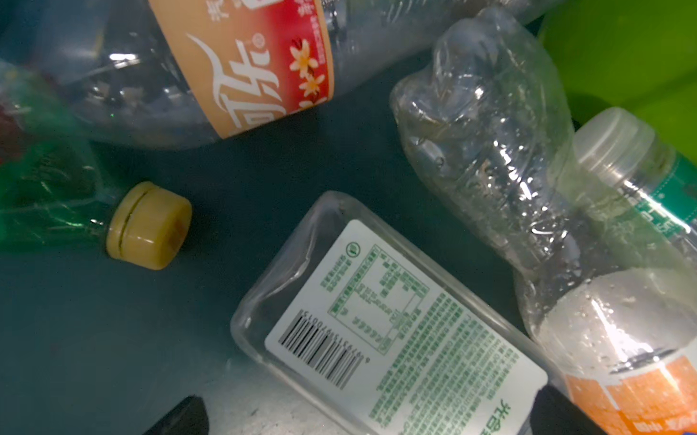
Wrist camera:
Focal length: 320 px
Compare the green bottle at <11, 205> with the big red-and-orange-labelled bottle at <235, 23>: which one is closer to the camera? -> big red-and-orange-labelled bottle
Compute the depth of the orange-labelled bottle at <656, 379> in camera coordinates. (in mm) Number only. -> 97
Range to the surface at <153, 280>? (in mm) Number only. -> 147
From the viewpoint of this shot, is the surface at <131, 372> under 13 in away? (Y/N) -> Y.
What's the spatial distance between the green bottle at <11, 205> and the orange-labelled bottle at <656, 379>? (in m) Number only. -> 0.216
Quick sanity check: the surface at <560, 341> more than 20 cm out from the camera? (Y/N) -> N.
